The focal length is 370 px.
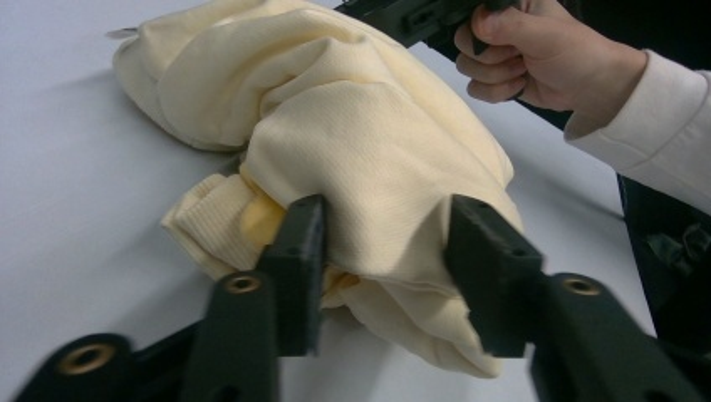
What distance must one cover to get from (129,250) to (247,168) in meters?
0.068

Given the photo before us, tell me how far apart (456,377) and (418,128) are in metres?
0.122

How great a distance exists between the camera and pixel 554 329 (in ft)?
0.198

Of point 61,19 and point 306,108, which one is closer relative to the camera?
point 306,108

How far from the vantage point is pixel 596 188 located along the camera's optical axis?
0.394 metres

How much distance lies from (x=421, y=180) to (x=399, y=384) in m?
0.097

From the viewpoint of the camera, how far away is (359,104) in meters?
0.102

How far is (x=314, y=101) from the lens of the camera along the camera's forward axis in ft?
0.348

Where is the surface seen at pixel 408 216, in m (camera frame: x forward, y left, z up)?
(0.101, -0.015, -0.004)

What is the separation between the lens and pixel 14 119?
0.527 ft

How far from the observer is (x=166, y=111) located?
16.4cm

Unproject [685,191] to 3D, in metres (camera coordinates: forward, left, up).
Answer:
(0.291, -0.265, 0.008)

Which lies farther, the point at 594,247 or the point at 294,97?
the point at 594,247

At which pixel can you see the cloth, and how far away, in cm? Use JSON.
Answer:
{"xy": [369, 143], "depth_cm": 10.1}

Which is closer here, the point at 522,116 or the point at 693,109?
the point at 693,109

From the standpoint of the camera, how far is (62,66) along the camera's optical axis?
0.194 meters

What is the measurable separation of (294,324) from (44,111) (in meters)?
0.180

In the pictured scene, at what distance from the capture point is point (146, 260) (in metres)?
0.144
